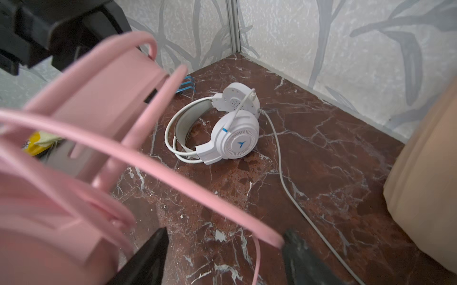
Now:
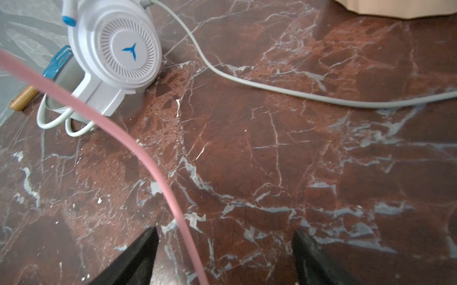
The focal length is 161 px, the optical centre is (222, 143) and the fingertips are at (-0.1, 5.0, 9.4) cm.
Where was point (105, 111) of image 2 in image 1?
[206, 162]
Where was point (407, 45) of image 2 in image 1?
[411, 265]
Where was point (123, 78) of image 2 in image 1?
[228, 154]
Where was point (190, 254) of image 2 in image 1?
out of view
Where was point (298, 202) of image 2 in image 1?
out of view
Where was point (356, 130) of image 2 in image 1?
out of view
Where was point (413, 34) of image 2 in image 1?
[419, 262]
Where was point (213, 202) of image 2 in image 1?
[249, 273]
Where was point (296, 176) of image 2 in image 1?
out of view
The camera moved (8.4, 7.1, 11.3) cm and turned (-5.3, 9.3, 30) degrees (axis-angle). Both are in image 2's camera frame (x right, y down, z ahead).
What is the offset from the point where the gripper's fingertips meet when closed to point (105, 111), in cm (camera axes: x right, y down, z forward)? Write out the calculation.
Match in image 1: (206, 162)
Lens distortion: small
Corrected for the turn = (206, 162) rotated by (5.3, -9.3, -30) degrees = (189, 160)
Shift in x = 189 - 105 = 84 px
Pixels from centre = 189 - 222 = -33 px
Depth = (focal length × move right - pixels from centre × move ahead) / shift = (161 × 8.4 - (-33) × 11.3) / 84 = (1352.4 - (-372.9)) / 84 = 1725.3 / 84 = 20.5 cm
Right of the camera ≈ -14.9 cm
Down from the camera ≈ -3.8 cm
Offset = (right, down, depth) - fingertips = (-14.9, -3.8, 20.5) - (-0.1, 5.0, 9.4) = (-14.8, -8.8, 11.1) cm
Would closing now pinch that exact spot? no
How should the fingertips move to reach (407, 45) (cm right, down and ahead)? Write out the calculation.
Match in image 1: (411, 265)
Lens distortion: small, but non-square pixels can throw off triangulation
Depth by eye ≈ 13.1 cm
Right of the camera ≈ 15.1 cm
Down from the camera ≈ -7.5 cm
Offset = (right, down, depth) - fingertips = (15.1, -7.5, 13.1) - (-0.1, 5.0, 9.4) = (15.2, -12.5, 3.7) cm
Would closing now pinch that exact spot? no
